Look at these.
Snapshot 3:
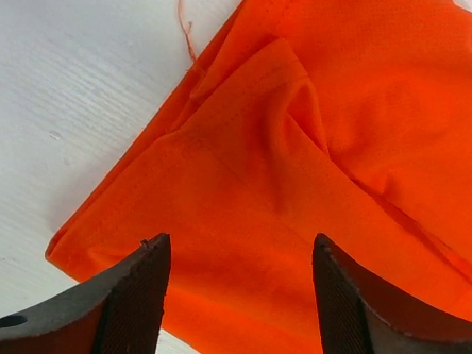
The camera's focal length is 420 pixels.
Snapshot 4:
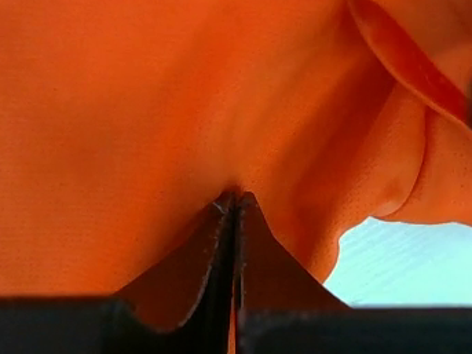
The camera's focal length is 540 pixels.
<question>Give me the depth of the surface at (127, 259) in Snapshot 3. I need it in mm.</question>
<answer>120 millimeters</answer>
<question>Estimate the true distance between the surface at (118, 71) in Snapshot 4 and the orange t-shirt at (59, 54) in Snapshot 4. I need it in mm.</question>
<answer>13 millimeters</answer>
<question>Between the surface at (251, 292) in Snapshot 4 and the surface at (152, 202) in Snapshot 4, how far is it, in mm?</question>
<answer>59 millimeters</answer>
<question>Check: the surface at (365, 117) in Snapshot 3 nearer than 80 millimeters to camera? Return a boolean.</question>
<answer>false</answer>
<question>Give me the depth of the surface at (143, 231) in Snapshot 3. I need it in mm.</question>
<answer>197 millimeters</answer>
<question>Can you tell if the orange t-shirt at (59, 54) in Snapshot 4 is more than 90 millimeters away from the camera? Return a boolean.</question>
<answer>true</answer>
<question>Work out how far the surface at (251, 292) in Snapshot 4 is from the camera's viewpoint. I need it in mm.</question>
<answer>85 millimeters</answer>
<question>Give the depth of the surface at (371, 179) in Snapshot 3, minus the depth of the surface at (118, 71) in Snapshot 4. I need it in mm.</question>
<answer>63 millimeters</answer>
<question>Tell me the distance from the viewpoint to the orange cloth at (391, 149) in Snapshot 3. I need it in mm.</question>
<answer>185 millimeters</answer>
